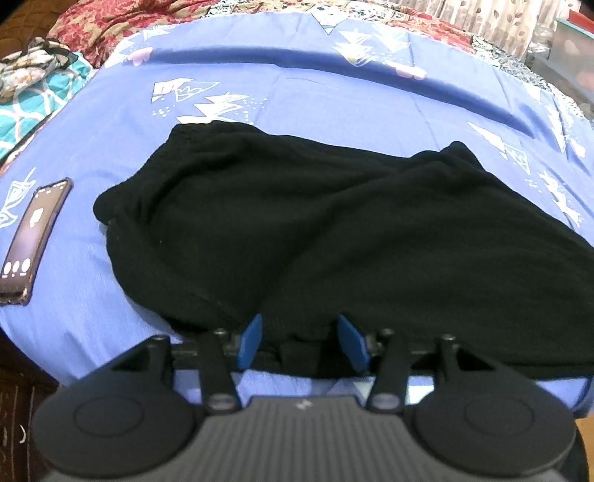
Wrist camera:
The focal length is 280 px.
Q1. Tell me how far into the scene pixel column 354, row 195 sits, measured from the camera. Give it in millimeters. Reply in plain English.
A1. Looking through the camera, pixel column 354, row 195 is about 219 mm away.

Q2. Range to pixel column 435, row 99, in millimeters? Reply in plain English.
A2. Relative to the camera, pixel column 435, row 99 sits at a depth of 446 mm.

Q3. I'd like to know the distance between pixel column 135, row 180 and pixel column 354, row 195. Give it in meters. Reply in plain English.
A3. Pixel column 354, row 195 lies at a distance from pixel column 135, row 180 of about 0.18 m.

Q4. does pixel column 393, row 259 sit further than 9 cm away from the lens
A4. Yes.

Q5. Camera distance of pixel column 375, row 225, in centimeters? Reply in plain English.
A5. From the lens, pixel column 375, row 225 is about 21 cm away.

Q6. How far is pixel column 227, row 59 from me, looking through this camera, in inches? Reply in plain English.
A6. Pixel column 227, row 59 lies at roughly 17 in from the camera.

